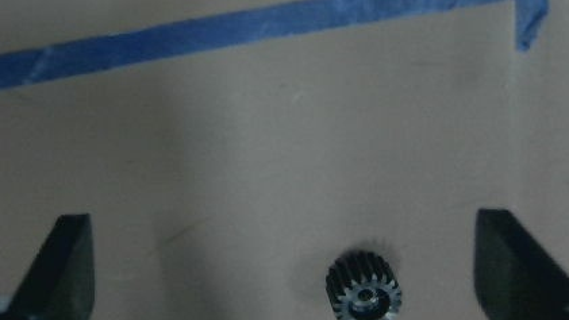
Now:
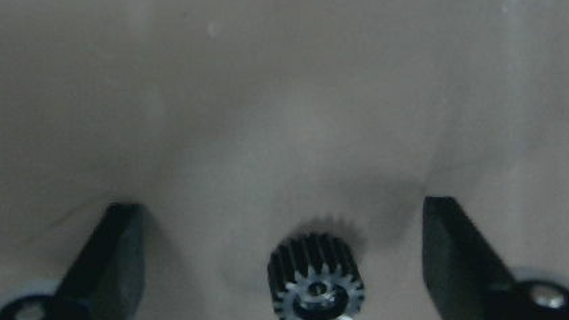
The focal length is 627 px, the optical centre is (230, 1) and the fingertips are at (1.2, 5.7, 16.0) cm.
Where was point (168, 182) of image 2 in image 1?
[255, 210]
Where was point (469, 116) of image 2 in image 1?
[480, 164]
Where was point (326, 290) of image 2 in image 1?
[372, 296]
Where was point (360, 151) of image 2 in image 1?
[399, 189]
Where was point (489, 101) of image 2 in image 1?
[495, 153]
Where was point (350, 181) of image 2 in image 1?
[391, 212]
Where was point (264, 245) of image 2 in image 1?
[324, 261]
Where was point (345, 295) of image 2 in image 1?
[387, 299]
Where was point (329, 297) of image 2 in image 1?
[374, 302]
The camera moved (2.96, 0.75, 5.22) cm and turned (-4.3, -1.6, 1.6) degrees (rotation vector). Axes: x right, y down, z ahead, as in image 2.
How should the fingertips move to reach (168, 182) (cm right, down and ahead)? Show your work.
In image 1: (255, 210)
Lens distortion: small
Without the rotation = (255, 210) rotated by (4.3, 1.6, -1.6) degrees = (277, 158)
Disparity in x = 277 − 168 = 109 px
Pixels from centre = 277 − 230 = 47 px
Depth = (focal length × move right − pixels from centre × move ahead) ÷ disparity = (627 × 2.96 − 47 × 5.22) ÷ 109 = (1855.92 − 245.34) ÷ 109 = 1610.58 ÷ 109 = 14.8 cm
Right of the camera = (x − centre x) × depth ÷ focal length = (168 − 230) × 14.8 ÷ 627 = -1.5 cm
Down from the camera = (y − centre y) × depth ÷ focal length = (182 − 1) × 14.8 ÷ 627 = 4.3 cm
From the fingertips = (right, down, depth) − fingertips = (-1.5, 4.3, 14.8) − (1.2, 5.7, 16.0) = (-2.7, -1.4, -1.2) cm
Between the fingers? maybe
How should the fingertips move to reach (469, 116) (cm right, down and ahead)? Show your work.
In image 1: (480, 164)
Lens distortion: small
Without the rotation = (480, 164) rotated by (4.3, 1.6, -1.6) degrees = (500, 109)
Disparity in x = 500 − 469 = 31 px
Pixels from centre = 500 − 230 = 270 px
Depth = (focal length × move right − pixels from centre × move ahead) ÷ disparity = (627 × 2.96 − 270 × 5.22) ÷ 31 = (1855.92 − 1409.4) ÷ 31 = 446.52 ÷ 31 = 14.4 cm
Right of the camera = (x − centre x) × depth ÷ focal length = (469 − 230) × 14.4 ÷ 627 = 5.5 cm
Down from the camera = (y − centre y) × depth ÷ focal length = (116 − 1) × 14.4 ÷ 627 = 2.6 cm
From the fingertips = (right, down, depth) − fingertips = (5.5, 2.6, 14.4) − (1.2, 5.7, 16.0) = (4.3, -3.1, -1.6) cm
Between the fingers? no
